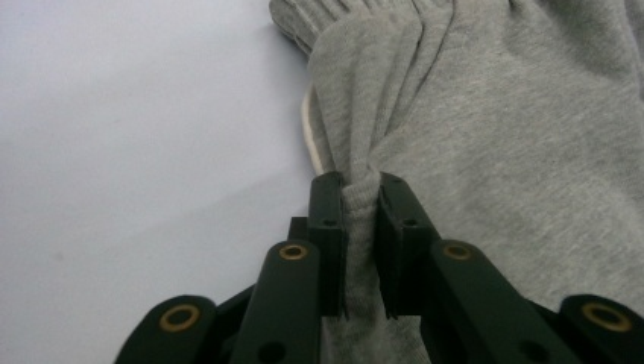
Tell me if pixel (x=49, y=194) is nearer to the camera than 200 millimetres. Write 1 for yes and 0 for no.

1

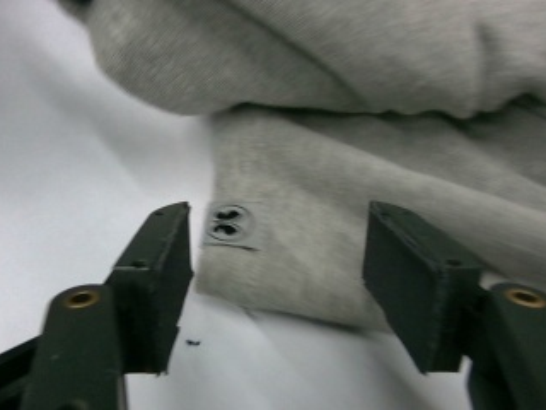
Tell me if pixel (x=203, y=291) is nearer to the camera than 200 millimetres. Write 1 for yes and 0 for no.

1

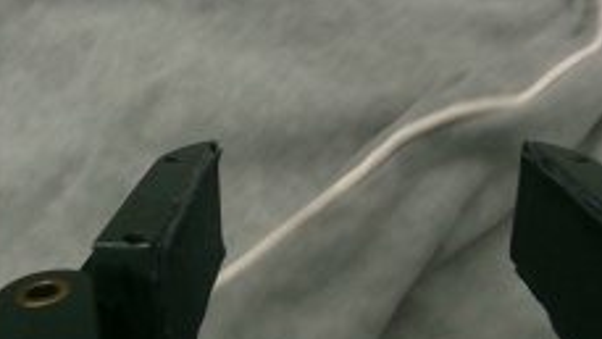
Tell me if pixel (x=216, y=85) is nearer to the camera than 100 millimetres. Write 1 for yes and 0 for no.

0

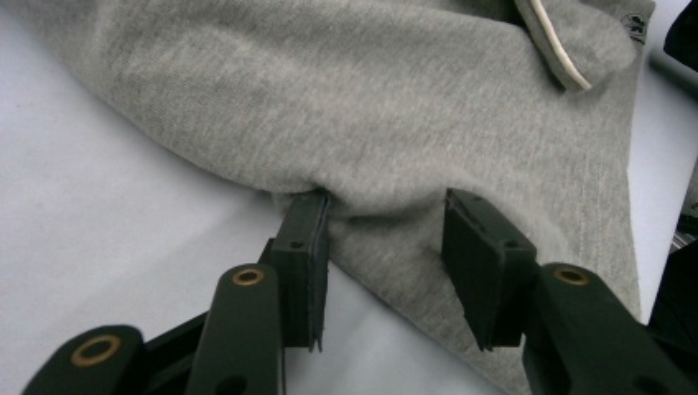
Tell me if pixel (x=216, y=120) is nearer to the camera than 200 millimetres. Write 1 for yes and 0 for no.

1

